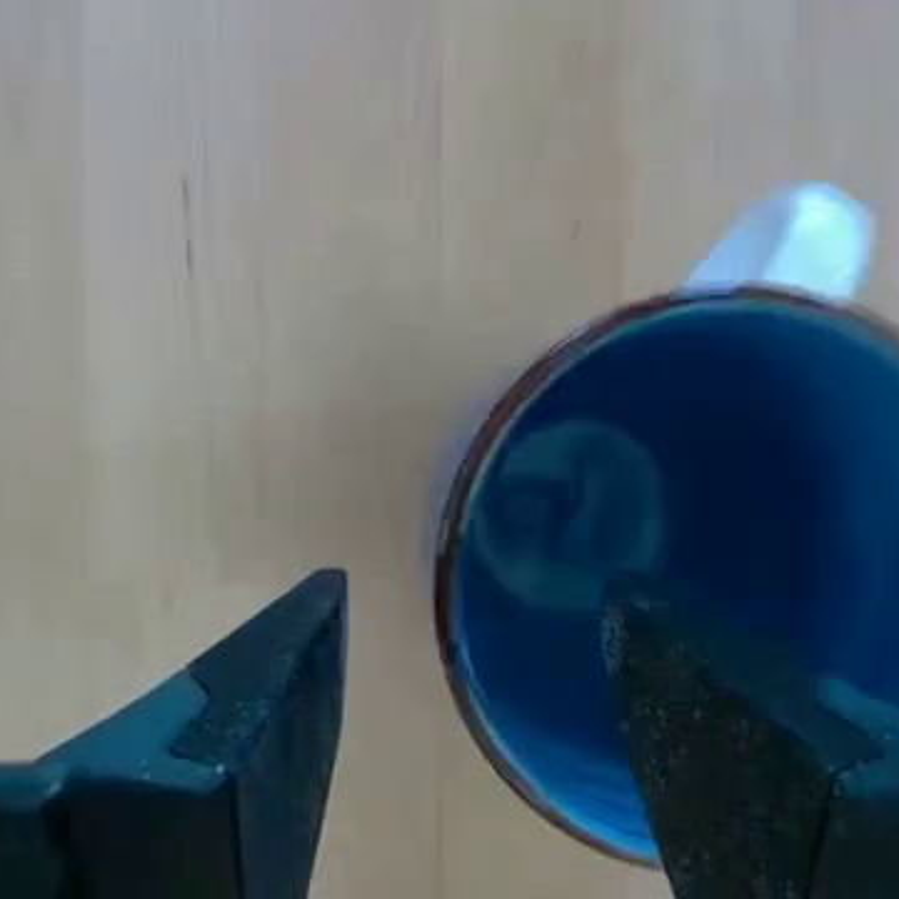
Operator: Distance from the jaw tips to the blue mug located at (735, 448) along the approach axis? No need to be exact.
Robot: 0.07 meters.
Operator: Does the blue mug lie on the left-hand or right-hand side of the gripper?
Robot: Right.
